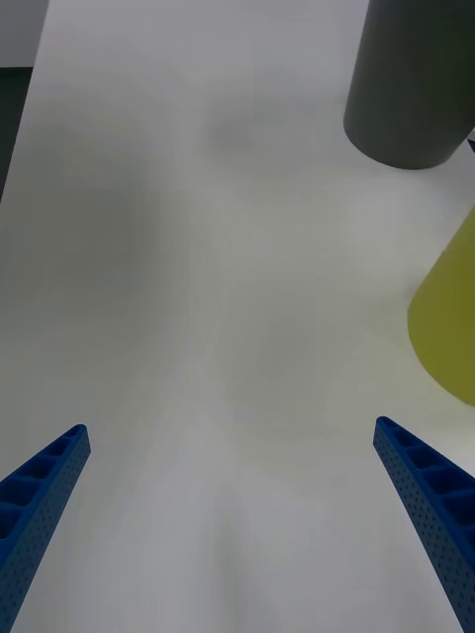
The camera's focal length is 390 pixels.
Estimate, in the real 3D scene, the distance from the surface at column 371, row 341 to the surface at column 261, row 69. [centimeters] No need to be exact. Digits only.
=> 46
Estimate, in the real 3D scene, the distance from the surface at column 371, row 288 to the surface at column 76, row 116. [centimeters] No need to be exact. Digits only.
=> 43
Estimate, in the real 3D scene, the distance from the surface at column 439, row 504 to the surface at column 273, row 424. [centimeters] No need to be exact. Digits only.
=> 23
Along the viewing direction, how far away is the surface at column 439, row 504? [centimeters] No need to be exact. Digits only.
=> 12
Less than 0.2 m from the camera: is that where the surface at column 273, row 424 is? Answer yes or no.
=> No
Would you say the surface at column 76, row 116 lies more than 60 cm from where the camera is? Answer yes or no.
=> No
